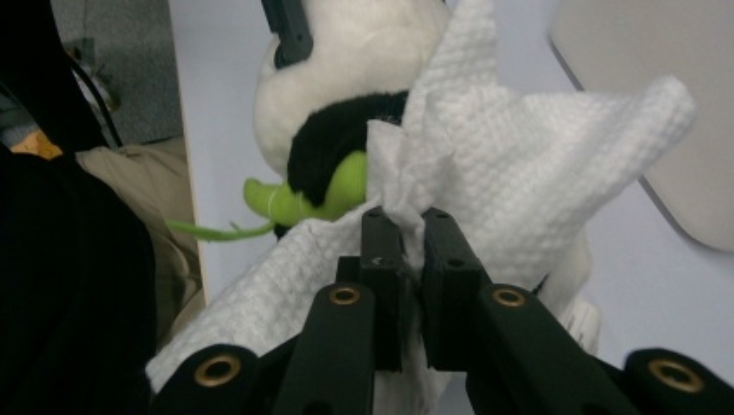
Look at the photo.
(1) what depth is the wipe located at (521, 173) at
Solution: It's roughly 0.129 m from the lens.
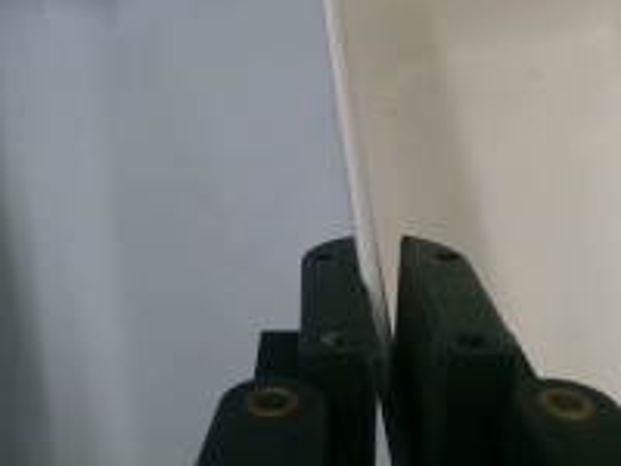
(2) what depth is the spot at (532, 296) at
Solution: It's roughly 0.228 m from the lens.
